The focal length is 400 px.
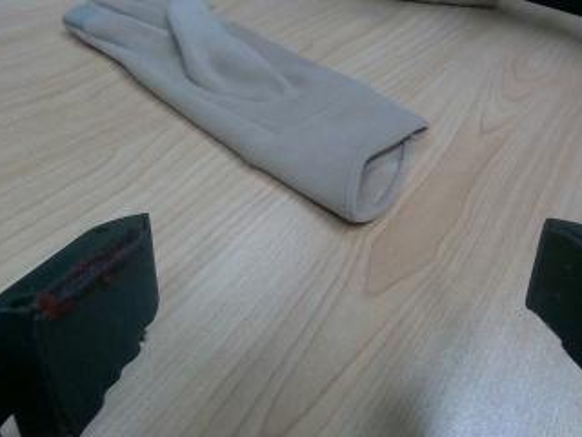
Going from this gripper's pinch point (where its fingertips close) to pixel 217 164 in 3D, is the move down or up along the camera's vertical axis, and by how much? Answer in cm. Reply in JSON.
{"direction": "up", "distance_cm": 3.3}

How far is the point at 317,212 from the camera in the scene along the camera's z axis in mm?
168

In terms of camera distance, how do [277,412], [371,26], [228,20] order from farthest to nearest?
[371,26]
[228,20]
[277,412]

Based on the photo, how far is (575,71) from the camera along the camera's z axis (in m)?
0.270

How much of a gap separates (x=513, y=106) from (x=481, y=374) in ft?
0.585

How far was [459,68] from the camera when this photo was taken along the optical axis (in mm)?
263

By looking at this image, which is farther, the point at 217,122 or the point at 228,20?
the point at 228,20

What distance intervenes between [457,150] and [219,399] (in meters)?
0.164

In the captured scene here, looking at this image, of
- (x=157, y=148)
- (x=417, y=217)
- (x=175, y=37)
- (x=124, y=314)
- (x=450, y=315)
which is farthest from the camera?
(x=175, y=37)

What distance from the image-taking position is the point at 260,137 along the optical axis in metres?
0.194

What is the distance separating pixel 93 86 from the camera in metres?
0.223

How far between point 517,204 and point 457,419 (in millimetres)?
107

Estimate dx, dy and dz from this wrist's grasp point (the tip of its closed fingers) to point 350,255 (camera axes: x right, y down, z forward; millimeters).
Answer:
(9, 7, 40)

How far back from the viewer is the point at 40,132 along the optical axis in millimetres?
194

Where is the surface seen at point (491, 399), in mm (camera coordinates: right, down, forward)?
(62, 56, 119)

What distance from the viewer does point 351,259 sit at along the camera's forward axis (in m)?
0.152

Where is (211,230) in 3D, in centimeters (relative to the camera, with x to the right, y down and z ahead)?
(-3.1, 0.5, 15.8)

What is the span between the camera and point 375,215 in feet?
0.547

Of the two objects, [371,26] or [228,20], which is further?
[371,26]

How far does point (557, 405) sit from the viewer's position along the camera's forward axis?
11.9 centimetres

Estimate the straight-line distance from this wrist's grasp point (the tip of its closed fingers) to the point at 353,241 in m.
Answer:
0.047

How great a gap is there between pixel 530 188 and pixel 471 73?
11.0 centimetres

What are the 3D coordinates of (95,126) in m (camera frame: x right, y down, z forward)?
(-0.097, -0.046, 0.199)

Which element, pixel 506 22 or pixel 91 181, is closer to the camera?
pixel 91 181

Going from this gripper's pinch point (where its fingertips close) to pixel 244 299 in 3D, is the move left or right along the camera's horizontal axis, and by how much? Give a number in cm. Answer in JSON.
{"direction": "left", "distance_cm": 3.0}

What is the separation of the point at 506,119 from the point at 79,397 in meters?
0.243

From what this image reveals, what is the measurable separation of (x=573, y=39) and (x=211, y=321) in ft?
1.174
